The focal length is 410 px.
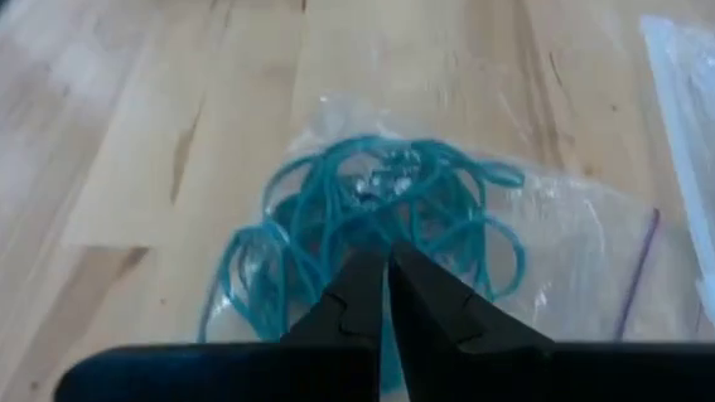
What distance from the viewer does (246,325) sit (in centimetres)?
14.8

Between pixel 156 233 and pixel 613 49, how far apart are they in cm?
24.1

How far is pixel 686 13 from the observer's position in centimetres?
22.8

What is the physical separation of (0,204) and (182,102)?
3.51 inches

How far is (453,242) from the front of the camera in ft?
0.53

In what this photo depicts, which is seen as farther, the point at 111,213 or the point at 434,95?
the point at 434,95

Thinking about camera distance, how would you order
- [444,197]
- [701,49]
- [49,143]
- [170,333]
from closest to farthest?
[170,333]
[444,197]
[49,143]
[701,49]

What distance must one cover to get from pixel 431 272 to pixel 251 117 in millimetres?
141

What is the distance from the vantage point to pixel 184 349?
0.119ft

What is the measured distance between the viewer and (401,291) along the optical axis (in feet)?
0.29

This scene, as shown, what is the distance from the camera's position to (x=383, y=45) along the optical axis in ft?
0.72

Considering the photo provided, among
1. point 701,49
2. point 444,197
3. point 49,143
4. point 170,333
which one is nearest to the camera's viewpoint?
point 170,333

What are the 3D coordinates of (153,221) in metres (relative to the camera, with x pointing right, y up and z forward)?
(-0.085, -0.008, 0.169)

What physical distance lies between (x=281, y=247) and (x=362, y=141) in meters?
0.06

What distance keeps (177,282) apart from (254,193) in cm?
4.7

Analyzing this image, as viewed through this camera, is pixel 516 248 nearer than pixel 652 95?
Yes

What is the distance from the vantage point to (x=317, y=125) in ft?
0.63

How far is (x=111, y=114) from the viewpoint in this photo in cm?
19.9

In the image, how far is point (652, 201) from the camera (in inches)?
6.68

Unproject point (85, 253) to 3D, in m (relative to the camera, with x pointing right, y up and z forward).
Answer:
(-0.110, -0.021, 0.162)

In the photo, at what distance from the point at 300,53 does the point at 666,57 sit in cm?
19.0

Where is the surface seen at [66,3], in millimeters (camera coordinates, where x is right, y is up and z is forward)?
(-178, 121, 243)

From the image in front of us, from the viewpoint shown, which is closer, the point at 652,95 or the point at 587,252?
the point at 587,252
